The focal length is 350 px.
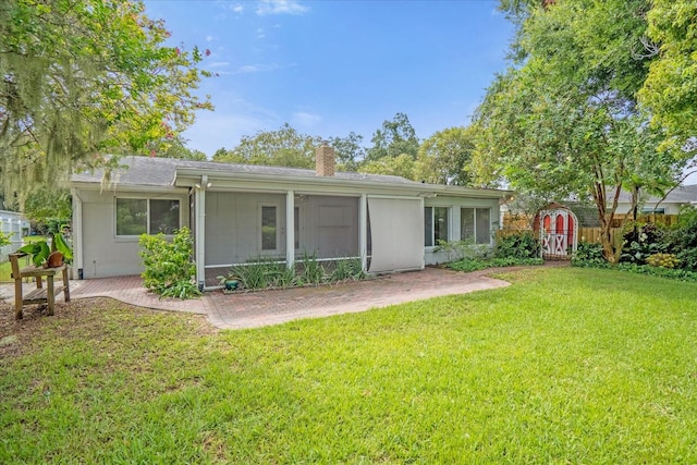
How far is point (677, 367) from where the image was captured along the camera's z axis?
3871 millimetres

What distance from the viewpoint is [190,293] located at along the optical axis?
7.38 metres

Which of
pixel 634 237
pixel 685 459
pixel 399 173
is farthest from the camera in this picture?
pixel 399 173

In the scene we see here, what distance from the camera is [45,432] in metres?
2.69

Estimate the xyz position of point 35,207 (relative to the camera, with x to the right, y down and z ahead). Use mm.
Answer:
(-12321, -986, 13906)

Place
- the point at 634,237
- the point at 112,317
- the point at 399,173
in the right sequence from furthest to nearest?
the point at 399,173 → the point at 634,237 → the point at 112,317

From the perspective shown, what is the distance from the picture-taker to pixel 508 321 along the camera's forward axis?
5.44 m

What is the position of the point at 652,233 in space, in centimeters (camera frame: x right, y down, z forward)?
(991, 4, 1150)

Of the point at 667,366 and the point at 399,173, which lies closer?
the point at 667,366

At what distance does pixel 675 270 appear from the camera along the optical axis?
32.7 ft

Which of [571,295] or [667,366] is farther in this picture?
[571,295]

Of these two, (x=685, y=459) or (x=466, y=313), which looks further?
(x=466, y=313)

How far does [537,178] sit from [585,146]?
1.60 meters

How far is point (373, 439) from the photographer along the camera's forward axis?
2639 millimetres

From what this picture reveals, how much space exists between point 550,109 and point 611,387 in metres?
9.74

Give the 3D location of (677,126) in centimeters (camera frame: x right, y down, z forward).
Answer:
(618, -198, 662)

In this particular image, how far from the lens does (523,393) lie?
10.8 ft

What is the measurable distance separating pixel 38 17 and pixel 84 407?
4406 mm

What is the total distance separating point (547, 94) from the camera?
36.7 feet

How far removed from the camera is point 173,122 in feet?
26.4

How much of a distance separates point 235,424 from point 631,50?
1247 cm

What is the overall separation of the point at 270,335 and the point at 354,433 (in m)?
2.37

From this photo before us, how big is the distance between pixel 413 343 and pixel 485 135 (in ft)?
37.2
